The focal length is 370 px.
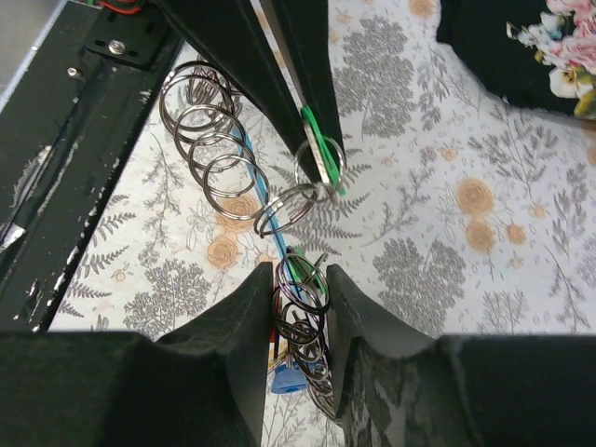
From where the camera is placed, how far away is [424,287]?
1.119 ft

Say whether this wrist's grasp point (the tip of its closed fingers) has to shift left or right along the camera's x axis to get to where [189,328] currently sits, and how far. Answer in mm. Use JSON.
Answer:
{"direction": "left", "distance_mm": 25}

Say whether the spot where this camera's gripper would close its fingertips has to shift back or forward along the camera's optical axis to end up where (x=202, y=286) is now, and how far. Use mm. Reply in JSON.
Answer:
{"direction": "forward", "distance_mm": 173}

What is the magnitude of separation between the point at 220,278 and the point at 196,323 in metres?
0.245

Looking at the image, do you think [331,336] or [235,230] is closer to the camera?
[331,336]

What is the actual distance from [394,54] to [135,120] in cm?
28.6

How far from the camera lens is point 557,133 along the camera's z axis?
39.9 centimetres

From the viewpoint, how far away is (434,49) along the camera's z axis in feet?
1.354

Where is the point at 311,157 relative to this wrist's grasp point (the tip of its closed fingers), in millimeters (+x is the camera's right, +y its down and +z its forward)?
(4, -39, -41)

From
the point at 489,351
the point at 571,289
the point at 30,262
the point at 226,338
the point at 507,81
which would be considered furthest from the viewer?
the point at 507,81

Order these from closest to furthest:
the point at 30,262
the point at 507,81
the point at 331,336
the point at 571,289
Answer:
the point at 331,336, the point at 30,262, the point at 571,289, the point at 507,81

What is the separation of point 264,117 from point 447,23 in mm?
243

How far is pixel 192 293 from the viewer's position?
1.051ft

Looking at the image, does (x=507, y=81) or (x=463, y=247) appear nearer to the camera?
(x=463, y=247)

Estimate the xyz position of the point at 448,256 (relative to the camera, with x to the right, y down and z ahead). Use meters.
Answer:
(0.142, 0.028, 0.351)

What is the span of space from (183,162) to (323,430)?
271 millimetres

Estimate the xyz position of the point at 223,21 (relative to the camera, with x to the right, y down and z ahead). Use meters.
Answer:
(-0.017, -0.045, 0.078)

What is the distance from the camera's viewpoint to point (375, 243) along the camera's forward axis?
347 mm

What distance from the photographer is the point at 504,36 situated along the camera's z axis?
391 mm

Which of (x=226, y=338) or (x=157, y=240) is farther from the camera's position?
(x=157, y=240)

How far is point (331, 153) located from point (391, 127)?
0.958 feet

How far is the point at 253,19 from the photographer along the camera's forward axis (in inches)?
3.15

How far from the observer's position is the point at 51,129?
34.1 cm

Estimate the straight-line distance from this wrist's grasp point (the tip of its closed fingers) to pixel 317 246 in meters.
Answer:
0.193

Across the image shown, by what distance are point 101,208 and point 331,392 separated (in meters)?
0.281

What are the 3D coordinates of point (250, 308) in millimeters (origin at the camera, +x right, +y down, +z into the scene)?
(-13, 21, 95)

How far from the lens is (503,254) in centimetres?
35.7
